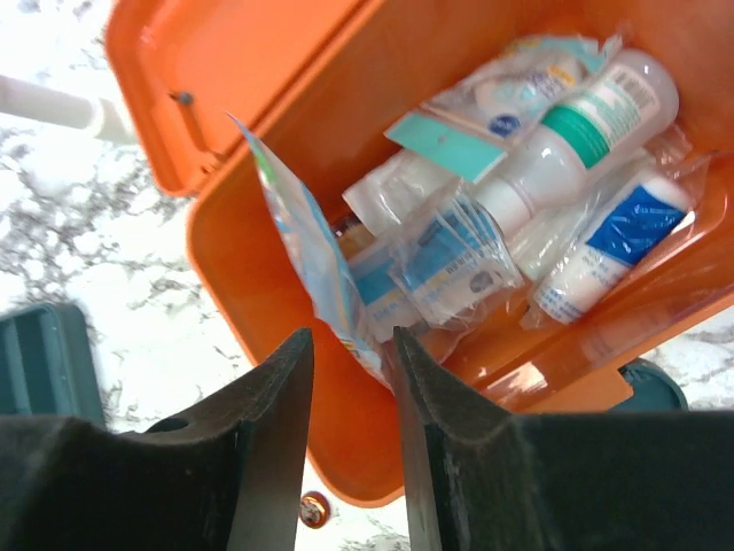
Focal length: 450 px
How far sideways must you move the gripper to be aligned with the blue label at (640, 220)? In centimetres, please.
right: 13.3 cm
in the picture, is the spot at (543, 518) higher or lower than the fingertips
lower
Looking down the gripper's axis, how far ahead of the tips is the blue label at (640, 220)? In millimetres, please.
72 mm
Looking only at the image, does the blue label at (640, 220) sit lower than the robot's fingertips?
no
